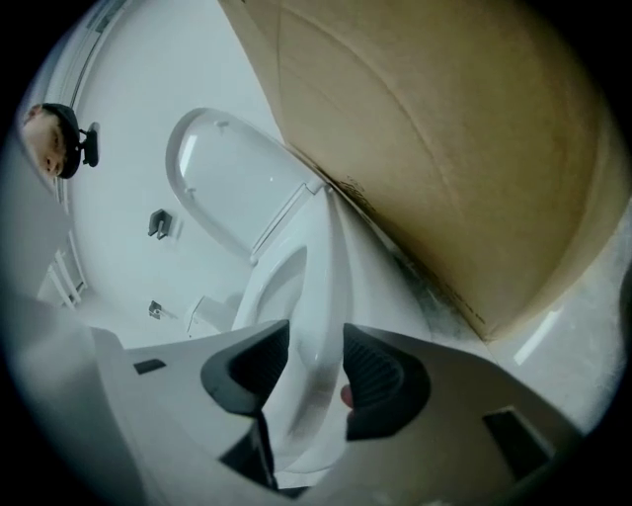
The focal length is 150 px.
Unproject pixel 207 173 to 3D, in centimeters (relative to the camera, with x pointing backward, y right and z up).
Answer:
(-39.2, -36.0, 25.3)

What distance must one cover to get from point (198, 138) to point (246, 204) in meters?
0.279

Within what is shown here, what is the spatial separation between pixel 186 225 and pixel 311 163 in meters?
0.876

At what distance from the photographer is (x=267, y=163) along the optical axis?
374 millimetres

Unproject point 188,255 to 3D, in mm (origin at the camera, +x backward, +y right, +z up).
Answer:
(-829, -883, -34)

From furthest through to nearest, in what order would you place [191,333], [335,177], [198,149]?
[191,333] → [198,149] → [335,177]

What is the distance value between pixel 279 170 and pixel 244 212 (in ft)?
0.602

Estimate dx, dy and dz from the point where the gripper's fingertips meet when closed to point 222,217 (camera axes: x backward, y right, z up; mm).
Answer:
(-359, -326, 167)

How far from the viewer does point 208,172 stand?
15.35 inches

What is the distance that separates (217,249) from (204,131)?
2.253 feet

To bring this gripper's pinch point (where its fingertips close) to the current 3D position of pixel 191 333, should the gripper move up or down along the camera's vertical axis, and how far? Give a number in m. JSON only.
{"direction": "down", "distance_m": 0.583}

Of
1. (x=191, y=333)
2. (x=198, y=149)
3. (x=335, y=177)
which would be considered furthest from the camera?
(x=191, y=333)

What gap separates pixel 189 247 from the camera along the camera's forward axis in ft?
2.627

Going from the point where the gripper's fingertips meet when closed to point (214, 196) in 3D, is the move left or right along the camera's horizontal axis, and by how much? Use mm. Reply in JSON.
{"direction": "left", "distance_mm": 340}

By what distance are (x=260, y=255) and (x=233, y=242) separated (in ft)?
0.383

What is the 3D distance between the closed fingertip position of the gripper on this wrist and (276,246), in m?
0.334

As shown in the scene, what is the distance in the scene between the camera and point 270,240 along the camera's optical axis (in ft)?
1.494

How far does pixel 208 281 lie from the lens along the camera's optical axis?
0.963m

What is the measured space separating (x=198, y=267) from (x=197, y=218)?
657 mm

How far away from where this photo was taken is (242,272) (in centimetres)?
95.0

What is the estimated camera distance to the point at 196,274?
91.8 centimetres

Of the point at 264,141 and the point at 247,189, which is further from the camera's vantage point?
the point at 247,189

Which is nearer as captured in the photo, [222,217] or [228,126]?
[228,126]

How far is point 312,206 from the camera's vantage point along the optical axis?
348mm

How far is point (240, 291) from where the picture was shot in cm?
104.4

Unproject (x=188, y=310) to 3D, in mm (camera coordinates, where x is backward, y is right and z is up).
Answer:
(-761, -855, -399)

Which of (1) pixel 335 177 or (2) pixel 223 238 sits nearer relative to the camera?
(1) pixel 335 177
